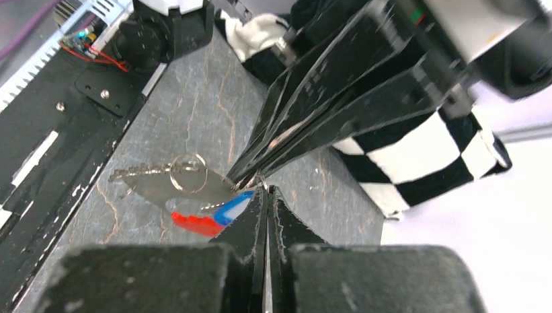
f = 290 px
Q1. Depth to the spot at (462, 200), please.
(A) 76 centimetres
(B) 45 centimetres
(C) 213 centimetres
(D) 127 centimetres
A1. (A)

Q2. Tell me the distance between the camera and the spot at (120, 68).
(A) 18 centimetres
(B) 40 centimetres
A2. (B)

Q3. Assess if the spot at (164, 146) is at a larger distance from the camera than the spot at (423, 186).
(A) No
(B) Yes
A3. (A)

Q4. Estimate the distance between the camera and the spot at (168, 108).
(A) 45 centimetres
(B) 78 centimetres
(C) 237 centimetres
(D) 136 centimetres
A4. (A)

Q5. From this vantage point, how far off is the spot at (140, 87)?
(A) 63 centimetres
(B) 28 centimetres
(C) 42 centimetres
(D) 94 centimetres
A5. (C)

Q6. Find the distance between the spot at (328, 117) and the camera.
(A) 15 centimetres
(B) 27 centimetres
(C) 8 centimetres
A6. (A)

